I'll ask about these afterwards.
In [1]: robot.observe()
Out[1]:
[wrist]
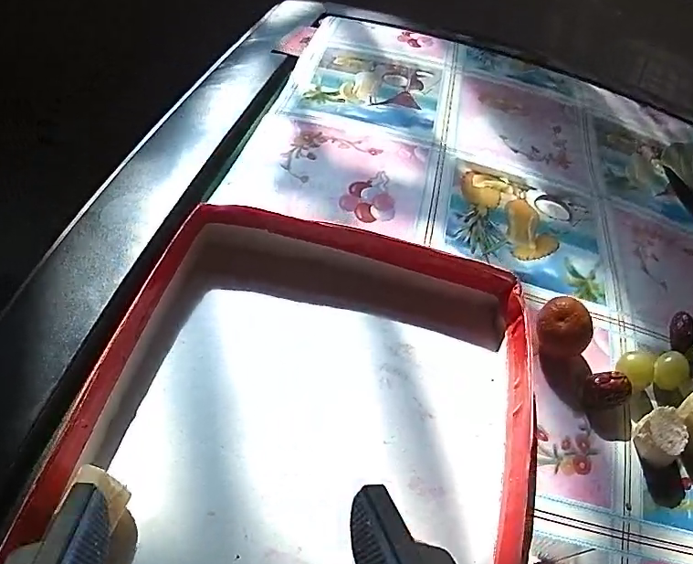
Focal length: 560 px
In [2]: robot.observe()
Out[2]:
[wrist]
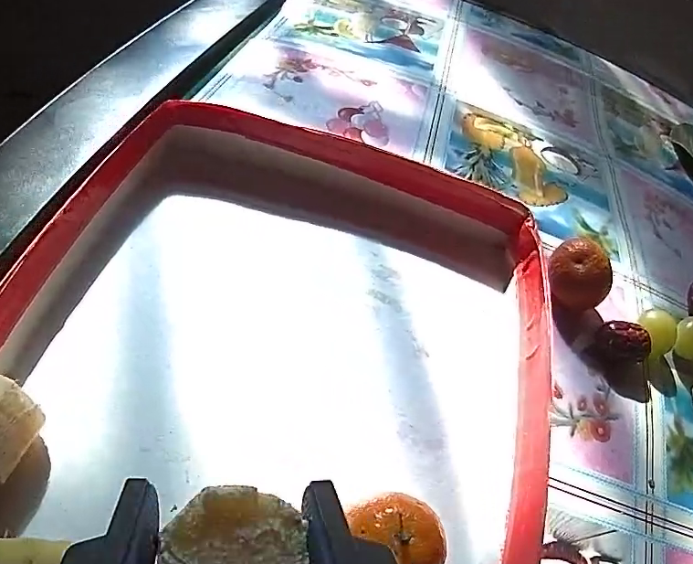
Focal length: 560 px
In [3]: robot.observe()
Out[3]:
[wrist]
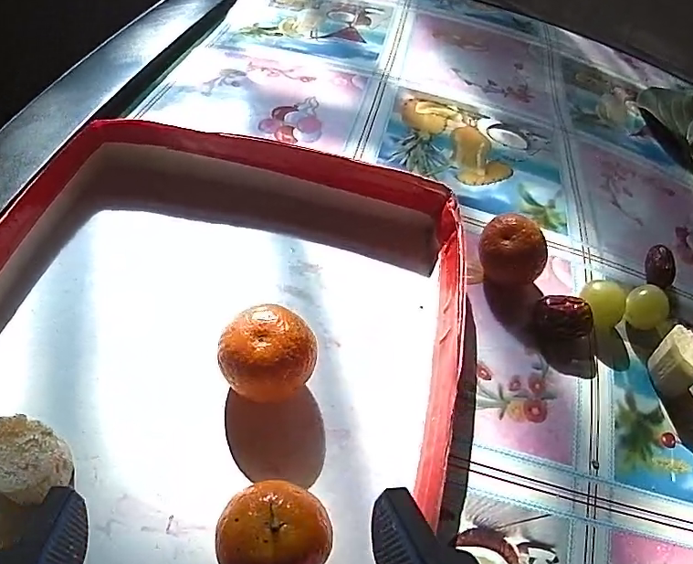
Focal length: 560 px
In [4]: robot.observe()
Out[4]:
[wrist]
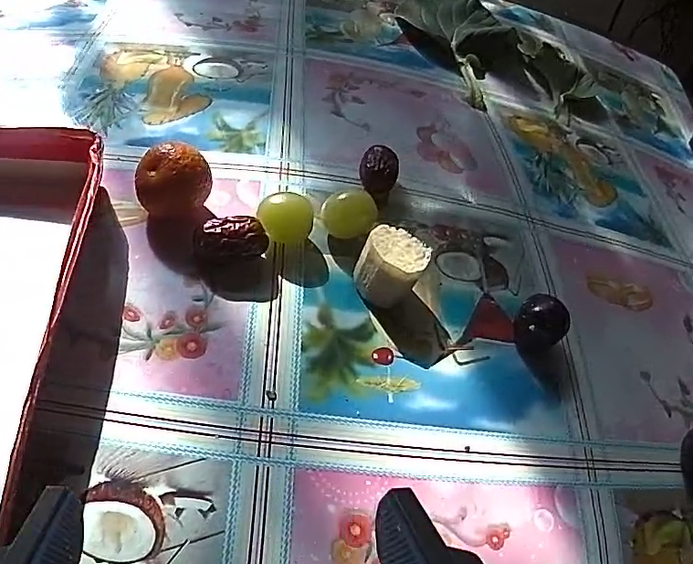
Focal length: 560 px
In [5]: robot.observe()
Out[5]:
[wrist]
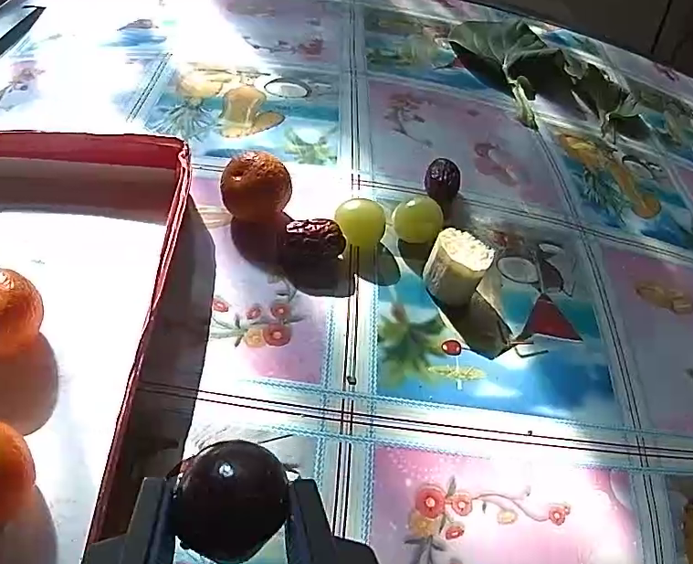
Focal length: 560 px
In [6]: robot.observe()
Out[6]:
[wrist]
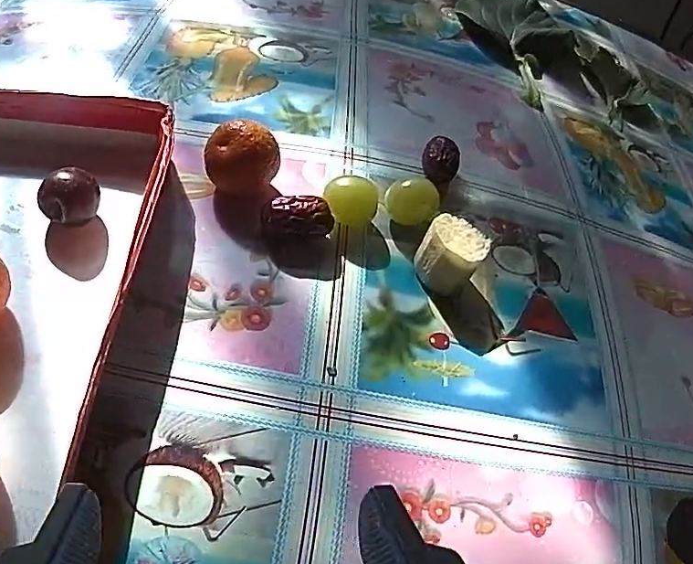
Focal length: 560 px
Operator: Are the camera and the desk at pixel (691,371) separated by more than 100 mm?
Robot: Yes
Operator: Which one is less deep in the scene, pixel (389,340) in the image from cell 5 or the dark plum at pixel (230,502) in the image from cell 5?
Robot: The dark plum at pixel (230,502) in the image from cell 5
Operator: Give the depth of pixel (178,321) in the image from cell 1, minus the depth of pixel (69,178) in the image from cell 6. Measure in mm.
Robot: 88 mm
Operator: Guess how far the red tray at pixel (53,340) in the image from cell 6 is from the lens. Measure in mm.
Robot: About 195 mm
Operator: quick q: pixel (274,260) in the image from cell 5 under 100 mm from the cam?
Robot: No
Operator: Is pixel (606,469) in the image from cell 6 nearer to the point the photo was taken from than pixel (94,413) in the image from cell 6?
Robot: No
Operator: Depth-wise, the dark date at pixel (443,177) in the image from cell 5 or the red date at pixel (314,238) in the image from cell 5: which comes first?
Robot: The red date
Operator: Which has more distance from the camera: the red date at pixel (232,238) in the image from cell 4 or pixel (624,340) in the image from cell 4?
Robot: Pixel (624,340) in the image from cell 4
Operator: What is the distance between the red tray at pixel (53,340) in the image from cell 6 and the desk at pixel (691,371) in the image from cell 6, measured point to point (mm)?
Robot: About 321 mm
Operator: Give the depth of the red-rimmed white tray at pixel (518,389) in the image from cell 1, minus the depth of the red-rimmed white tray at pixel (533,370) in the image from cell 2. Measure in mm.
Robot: 62 mm
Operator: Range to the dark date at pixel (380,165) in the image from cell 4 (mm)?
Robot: About 292 mm
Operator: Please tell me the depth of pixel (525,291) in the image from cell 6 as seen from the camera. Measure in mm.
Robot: About 273 mm
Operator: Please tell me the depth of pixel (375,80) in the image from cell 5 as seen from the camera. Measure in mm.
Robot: About 424 mm
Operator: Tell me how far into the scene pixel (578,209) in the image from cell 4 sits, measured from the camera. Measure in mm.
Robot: About 352 mm
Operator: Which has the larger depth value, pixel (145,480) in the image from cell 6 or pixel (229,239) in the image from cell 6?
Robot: Pixel (229,239) in the image from cell 6
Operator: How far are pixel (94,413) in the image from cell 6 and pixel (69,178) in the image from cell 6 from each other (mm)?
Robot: About 104 mm
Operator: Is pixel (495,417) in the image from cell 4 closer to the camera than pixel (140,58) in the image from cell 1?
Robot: Yes
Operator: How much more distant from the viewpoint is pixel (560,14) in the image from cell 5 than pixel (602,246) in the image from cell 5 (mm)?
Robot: About 939 mm
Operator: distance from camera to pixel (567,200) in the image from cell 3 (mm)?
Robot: About 349 mm
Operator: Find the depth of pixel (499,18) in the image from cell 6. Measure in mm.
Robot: About 479 mm
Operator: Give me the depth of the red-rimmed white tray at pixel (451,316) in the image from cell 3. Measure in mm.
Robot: About 233 mm
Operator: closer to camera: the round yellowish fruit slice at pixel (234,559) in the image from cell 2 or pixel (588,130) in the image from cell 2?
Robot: The round yellowish fruit slice at pixel (234,559) in the image from cell 2
